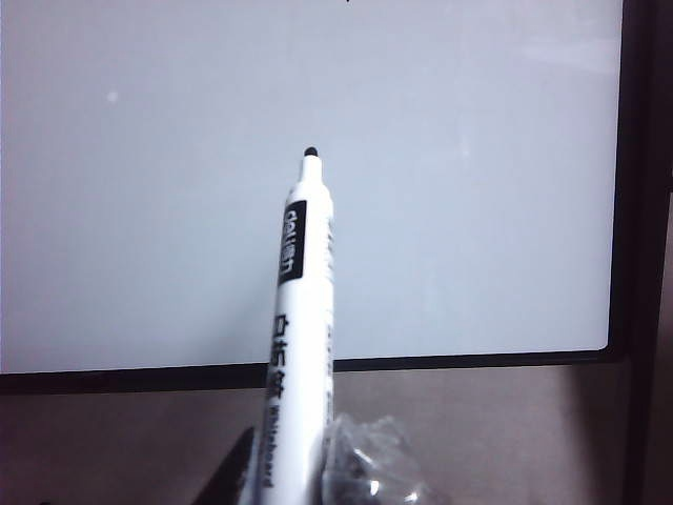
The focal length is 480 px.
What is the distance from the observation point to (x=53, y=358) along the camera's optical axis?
60.3 cm

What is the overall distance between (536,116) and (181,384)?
0.481 metres

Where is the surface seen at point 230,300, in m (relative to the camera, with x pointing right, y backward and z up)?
(-0.121, -0.518, -0.053)

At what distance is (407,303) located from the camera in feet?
1.603

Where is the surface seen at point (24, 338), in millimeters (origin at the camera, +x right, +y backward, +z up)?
(-395, -596, -108)

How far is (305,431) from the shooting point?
9.1cm

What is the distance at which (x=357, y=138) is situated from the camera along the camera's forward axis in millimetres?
423

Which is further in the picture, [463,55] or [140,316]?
[140,316]

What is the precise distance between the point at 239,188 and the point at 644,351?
0.420 metres

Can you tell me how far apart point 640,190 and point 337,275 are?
0.275 metres

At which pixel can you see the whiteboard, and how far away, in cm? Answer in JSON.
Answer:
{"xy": [159, 210], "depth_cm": 48.3}

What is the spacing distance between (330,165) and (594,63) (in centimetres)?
22.6

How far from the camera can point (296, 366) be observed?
100 millimetres

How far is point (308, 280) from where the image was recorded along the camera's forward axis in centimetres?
11.5

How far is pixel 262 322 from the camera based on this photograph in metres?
0.525

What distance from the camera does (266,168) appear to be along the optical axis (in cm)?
44.7

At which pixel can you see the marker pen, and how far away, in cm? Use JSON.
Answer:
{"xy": [300, 317], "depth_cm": 10.9}

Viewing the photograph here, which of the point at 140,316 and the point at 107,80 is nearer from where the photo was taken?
the point at 107,80
